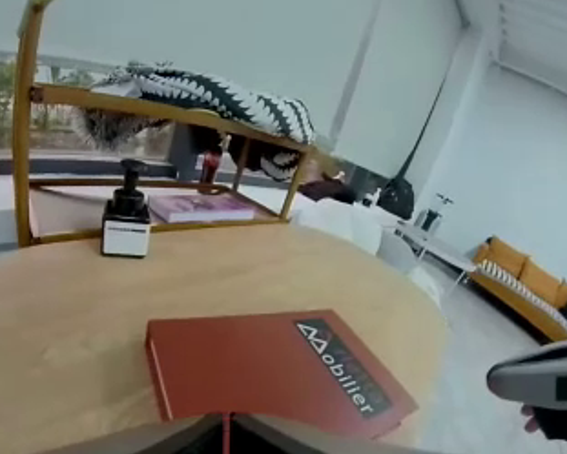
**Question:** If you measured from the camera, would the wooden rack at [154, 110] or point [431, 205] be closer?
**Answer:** It looks like the wooden rack at [154, 110] is nearer.

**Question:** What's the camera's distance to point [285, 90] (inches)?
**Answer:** Estimated at 47.9 inches.

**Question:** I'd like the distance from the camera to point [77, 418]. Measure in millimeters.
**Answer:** That's 136 millimeters.

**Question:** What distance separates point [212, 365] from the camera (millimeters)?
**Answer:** About 203 millimeters.

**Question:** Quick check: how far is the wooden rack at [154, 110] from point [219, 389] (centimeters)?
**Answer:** Approximately 39.5 centimeters.

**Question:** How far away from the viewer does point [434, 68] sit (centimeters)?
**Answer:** I'd say 235.8 centimeters.

